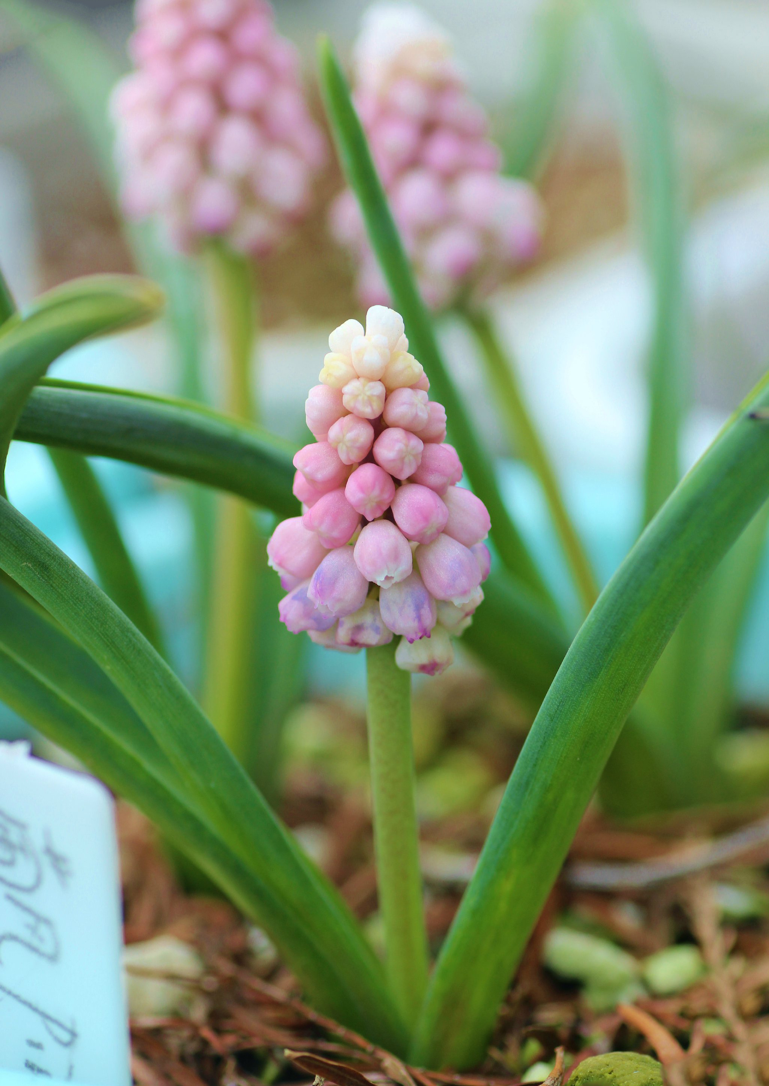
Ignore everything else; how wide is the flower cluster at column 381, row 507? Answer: 15 mm.
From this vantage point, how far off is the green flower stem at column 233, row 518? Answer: 192 mm.
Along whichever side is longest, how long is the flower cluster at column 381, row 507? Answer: 26 mm.
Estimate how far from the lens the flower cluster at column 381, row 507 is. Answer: 115 mm.
